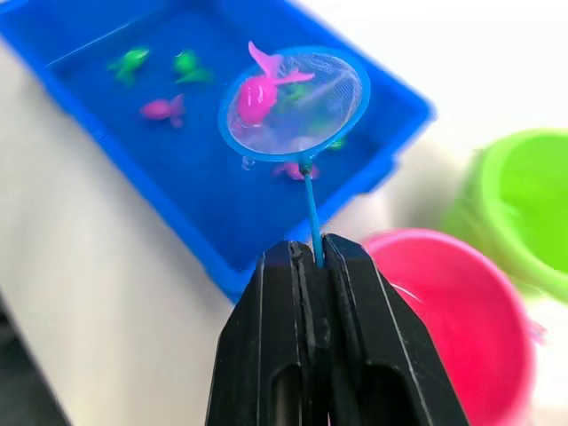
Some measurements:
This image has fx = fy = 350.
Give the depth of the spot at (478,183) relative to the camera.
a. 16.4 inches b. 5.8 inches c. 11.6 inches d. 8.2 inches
d. 8.2 inches
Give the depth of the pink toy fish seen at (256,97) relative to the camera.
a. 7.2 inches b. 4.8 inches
a. 7.2 inches
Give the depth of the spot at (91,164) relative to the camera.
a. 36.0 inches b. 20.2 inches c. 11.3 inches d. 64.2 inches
c. 11.3 inches
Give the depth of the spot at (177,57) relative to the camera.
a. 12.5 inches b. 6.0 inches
a. 12.5 inches
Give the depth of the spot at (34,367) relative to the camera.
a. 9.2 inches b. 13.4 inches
a. 9.2 inches
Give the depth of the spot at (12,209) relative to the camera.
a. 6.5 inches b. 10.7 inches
b. 10.7 inches
